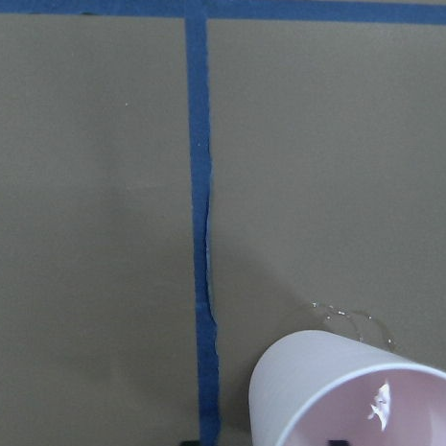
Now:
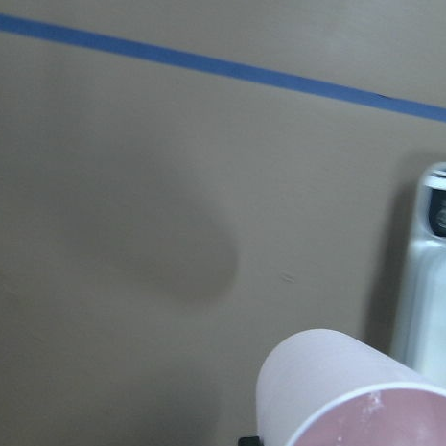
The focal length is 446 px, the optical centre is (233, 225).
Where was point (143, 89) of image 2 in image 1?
out of view
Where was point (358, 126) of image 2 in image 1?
out of view
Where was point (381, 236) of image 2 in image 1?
out of view
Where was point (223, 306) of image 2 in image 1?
out of view
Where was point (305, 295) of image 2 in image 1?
out of view
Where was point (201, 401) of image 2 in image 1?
out of view
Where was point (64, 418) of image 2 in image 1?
out of view
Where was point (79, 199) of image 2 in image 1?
[430, 210]
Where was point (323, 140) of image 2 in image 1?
out of view
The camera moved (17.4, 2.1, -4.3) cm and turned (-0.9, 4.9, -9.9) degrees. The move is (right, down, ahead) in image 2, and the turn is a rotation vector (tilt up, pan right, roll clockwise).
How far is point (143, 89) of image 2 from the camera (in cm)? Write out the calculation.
Same point in image 1: out of view, so can't triangulate
Depth ≈ 27.7 cm
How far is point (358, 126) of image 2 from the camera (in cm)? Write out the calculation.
Same point in image 1: out of view, so can't triangulate
Depth ≈ 30.9 cm
